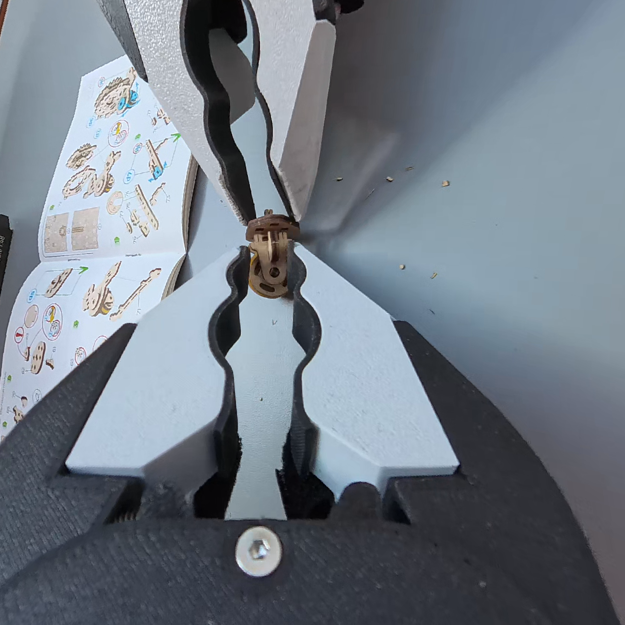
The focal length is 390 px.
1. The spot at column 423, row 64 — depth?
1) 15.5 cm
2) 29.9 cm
1
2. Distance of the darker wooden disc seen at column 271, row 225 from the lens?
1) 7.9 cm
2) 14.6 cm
2
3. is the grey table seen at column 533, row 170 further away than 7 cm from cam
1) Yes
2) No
1
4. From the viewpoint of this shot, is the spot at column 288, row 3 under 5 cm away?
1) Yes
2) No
2
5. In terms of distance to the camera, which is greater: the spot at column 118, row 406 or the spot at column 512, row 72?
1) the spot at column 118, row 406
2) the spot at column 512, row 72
2
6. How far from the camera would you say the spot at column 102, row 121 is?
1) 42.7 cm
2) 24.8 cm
2
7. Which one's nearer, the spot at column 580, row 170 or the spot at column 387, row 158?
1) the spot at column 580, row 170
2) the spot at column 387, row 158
1
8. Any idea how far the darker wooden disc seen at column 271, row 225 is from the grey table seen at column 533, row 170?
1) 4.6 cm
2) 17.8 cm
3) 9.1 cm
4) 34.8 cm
3
